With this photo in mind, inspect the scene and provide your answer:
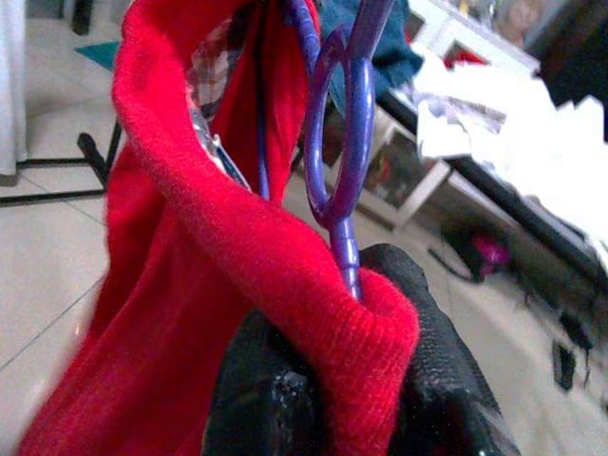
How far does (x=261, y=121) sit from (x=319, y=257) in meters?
0.112

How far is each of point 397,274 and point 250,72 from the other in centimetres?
11.2

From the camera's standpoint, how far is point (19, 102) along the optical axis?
917mm

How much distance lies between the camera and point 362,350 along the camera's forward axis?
0.175ft

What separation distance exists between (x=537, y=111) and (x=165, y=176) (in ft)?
1.931

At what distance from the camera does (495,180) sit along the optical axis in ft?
1.602

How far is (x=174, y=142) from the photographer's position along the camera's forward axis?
8.4 centimetres

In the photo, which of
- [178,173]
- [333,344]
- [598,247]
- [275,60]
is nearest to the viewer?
[333,344]

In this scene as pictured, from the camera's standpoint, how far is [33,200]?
0.975m

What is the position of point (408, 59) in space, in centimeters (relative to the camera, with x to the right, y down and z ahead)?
(16.1, -25.2, 58.5)

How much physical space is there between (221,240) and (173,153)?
0.089 ft

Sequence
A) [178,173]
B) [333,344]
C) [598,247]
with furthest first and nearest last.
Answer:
1. [598,247]
2. [178,173]
3. [333,344]

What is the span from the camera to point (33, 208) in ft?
3.188

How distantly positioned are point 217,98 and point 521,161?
0.484 meters

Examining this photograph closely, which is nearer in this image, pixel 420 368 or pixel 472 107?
pixel 420 368

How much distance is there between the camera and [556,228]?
1.490 feet

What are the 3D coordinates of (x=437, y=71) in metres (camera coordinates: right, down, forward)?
(0.226, -0.257, 0.643)

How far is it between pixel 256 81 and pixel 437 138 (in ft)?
1.346

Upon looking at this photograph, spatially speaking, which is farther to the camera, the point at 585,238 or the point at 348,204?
the point at 585,238

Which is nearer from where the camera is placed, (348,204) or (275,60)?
(348,204)

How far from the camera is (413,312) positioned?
6.0cm

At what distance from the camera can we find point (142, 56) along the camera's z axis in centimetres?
10.6

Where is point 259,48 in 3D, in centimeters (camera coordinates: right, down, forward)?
(-1.6, -6.6, 14.5)
